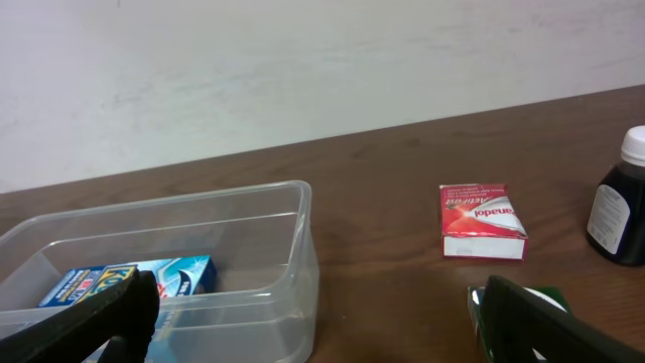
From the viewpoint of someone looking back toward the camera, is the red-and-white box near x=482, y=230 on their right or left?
Left

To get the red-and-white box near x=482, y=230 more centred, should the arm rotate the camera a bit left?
No

